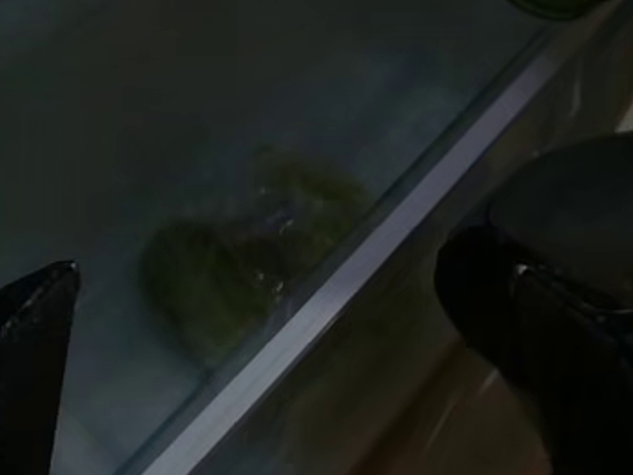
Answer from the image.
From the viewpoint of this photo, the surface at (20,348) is 83 millimetres away.
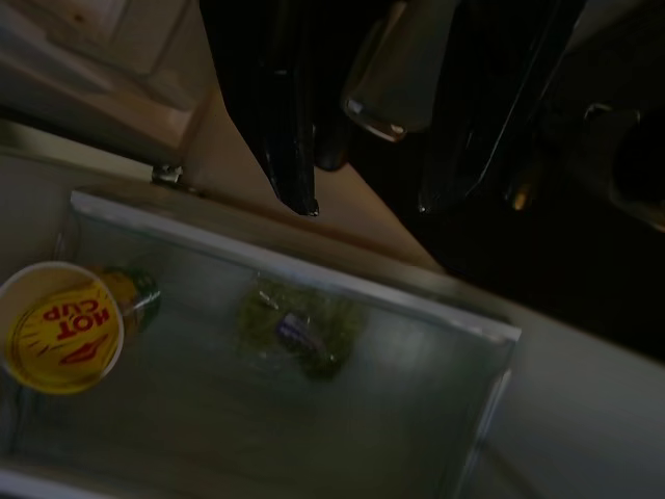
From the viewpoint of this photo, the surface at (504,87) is 68 millimetres away.
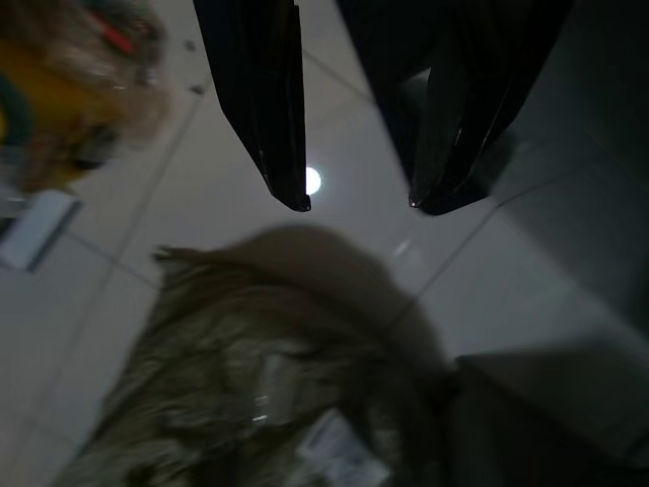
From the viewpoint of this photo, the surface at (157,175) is 731 millimetres away.
